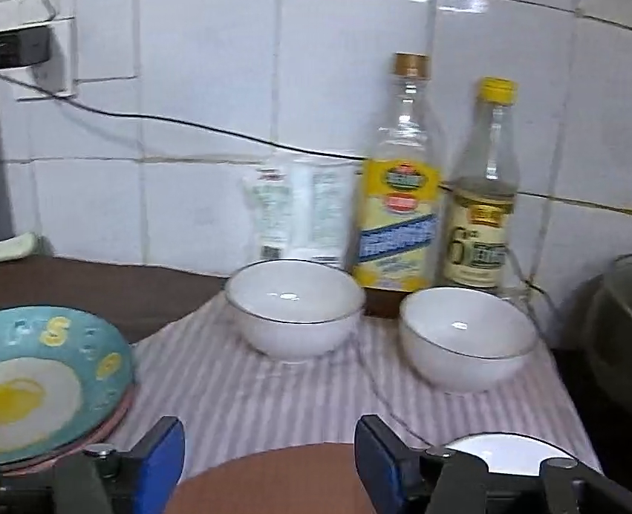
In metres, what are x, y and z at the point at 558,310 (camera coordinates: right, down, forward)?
(0.293, 0.059, 0.617)

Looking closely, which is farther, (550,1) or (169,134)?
(169,134)

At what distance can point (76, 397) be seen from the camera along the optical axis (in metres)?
0.370

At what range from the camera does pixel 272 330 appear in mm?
431

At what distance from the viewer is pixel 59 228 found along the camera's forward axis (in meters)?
0.640

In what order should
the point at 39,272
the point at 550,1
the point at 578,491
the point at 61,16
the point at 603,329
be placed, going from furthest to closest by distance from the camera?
the point at 39,272 → the point at 61,16 → the point at 550,1 → the point at 603,329 → the point at 578,491

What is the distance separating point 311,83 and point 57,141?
12.06 inches

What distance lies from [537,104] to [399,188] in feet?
0.603

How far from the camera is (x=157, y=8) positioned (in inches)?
20.81

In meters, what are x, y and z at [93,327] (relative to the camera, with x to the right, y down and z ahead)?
(-0.181, 0.056, 0.421)

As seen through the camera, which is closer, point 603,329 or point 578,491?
point 578,491

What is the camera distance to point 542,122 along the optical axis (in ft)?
1.770

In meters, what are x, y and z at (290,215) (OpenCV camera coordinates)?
(-0.027, -0.043, 0.568)

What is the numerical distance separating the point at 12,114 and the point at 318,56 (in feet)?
1.225

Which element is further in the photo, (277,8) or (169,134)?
(169,134)

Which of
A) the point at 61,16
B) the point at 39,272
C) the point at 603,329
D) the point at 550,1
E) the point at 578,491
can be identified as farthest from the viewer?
the point at 39,272

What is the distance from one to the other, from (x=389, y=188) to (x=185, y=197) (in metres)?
0.237

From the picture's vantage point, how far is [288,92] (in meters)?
0.555

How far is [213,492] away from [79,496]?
28.3 cm

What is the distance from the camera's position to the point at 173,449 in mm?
120

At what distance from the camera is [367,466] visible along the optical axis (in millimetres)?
117

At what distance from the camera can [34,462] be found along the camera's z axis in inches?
11.49

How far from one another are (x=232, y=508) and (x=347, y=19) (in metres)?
0.454
